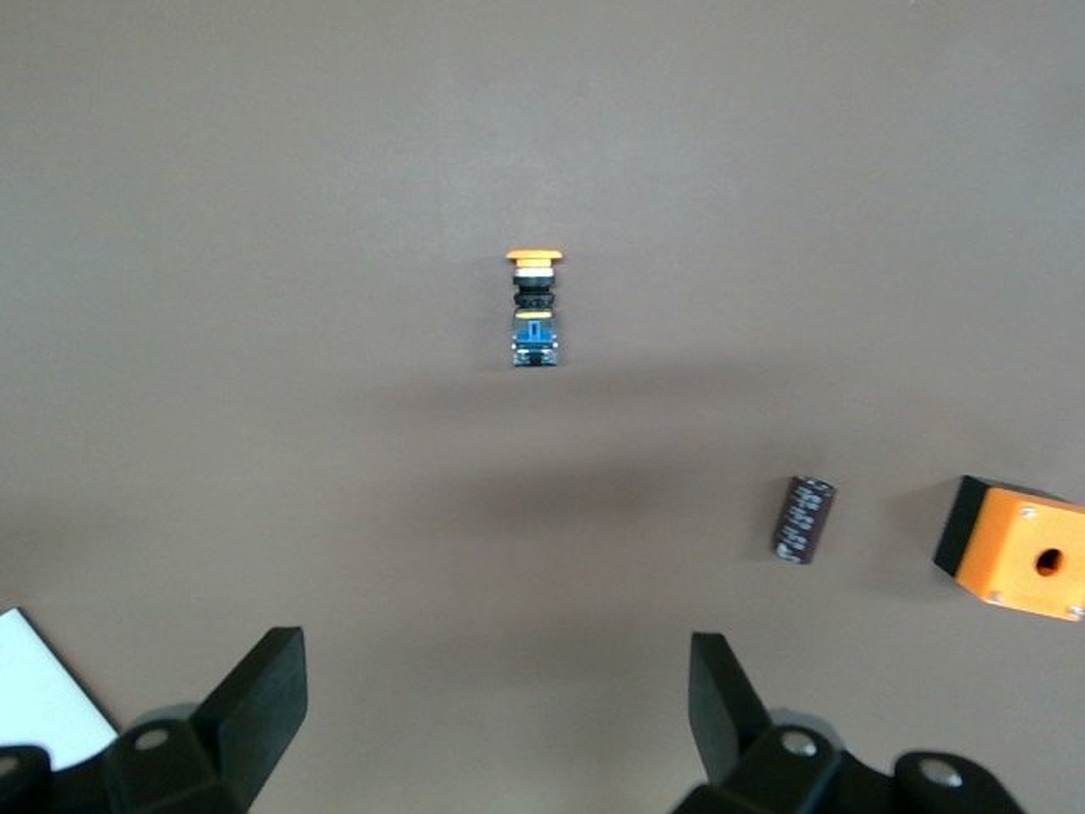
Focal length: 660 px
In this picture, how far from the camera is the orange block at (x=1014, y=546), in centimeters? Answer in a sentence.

From where the picture was taken, the orange block at (x=1014, y=546) is about 45.4 cm away.

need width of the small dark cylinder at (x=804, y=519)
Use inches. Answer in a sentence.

The small dark cylinder at (x=804, y=519) has a width of 1.2 in.

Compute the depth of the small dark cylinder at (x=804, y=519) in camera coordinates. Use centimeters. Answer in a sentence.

Seen from the camera, the small dark cylinder at (x=804, y=519) lies at a depth of 49.2 cm.

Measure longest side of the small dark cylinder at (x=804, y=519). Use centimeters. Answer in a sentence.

A ruler laid along the small dark cylinder at (x=804, y=519) would read about 6.6 cm.

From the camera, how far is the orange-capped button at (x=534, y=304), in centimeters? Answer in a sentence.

The orange-capped button at (x=534, y=304) has a depth from the camera of 45.1 cm.

